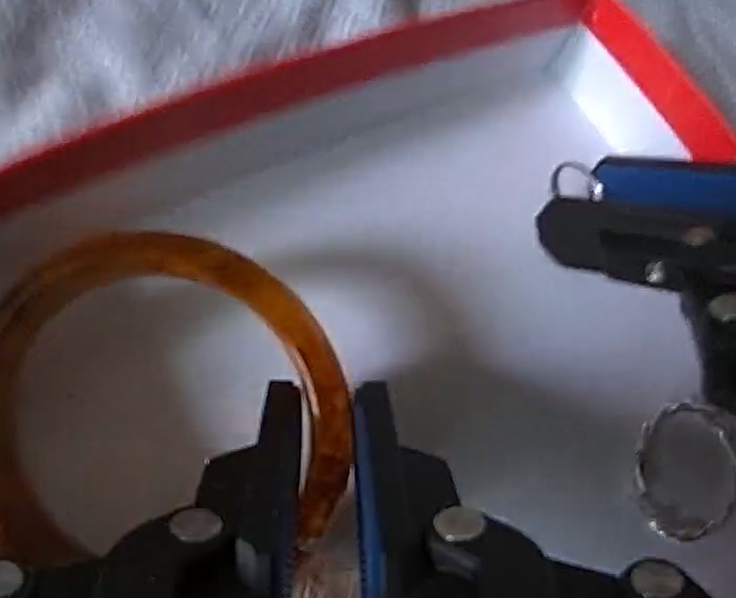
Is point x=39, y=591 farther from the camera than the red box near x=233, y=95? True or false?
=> false
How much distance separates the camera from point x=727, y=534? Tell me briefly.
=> From the lens, point x=727, y=534 is about 0.152 metres away.
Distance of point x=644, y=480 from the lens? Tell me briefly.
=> Point x=644, y=480 appears at a camera distance of 0.153 metres.
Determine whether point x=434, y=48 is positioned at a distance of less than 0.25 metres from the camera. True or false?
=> true
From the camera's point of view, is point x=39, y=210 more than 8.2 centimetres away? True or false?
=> true
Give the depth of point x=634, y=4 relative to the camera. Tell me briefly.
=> Point x=634, y=4 sits 0.226 metres from the camera.
